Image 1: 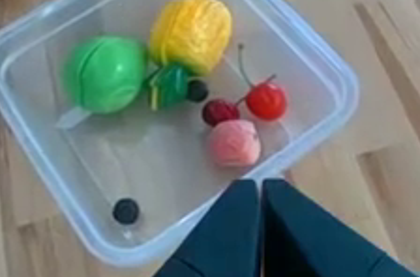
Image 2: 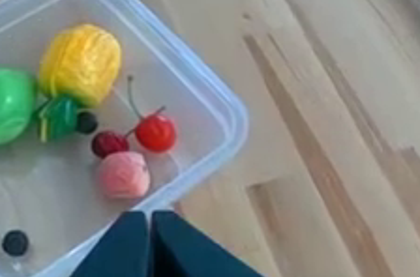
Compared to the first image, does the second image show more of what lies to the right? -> yes
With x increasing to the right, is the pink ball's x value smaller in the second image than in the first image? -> yes
